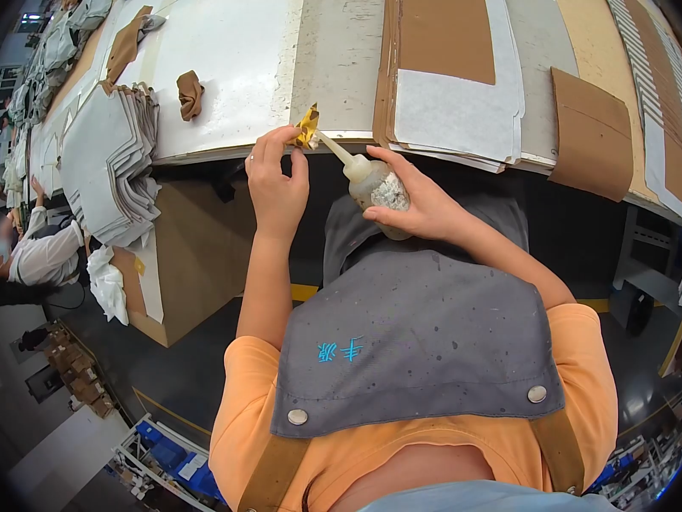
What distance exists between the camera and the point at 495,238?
0.266 metres

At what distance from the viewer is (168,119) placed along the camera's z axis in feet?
1.289

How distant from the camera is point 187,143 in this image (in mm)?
396

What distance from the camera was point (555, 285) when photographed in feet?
0.840

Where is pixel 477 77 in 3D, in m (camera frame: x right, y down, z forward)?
(0.185, -0.237, 0.256)

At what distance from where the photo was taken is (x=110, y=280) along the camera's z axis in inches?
20.81

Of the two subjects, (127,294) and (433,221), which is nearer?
(433,221)

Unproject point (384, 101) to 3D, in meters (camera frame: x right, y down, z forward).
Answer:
(0.058, -0.203, 0.302)

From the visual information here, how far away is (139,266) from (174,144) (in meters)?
0.342

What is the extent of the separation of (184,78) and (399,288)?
1.556 feet

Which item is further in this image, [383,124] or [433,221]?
[383,124]

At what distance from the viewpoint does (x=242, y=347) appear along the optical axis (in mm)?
270

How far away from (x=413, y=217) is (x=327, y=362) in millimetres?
171

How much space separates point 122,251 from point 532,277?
88.9cm

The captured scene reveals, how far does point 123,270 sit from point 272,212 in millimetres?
623

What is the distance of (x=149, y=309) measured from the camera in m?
0.570

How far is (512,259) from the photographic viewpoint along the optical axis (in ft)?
0.862

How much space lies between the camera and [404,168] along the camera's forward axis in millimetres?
276

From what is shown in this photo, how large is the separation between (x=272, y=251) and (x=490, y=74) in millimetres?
375

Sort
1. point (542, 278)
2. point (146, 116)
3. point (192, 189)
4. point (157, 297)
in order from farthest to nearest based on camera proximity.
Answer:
point (192, 189) → point (157, 297) → point (146, 116) → point (542, 278)

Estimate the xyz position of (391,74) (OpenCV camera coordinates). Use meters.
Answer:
(0.068, -0.244, 0.288)

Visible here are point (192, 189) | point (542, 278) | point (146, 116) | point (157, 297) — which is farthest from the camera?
point (192, 189)

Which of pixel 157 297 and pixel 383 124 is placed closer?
pixel 383 124
